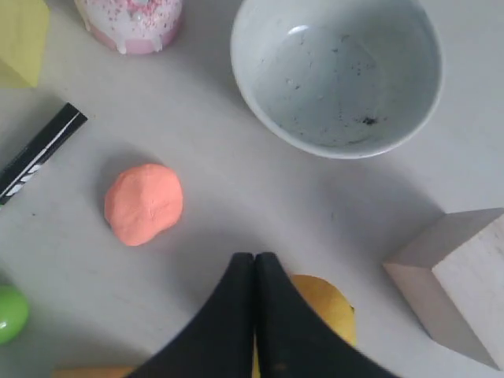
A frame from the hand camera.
**Question:** Distance from the jaw tips to the clay near x=144, y=201 along the approach axis? Reply in plain English.
**Answer:** Estimated 117 millimetres.

**Question:** Left or right: where is the clay near x=144, y=201 relative to the jaws? Reply in plain English.
**Answer:** Easy: left.

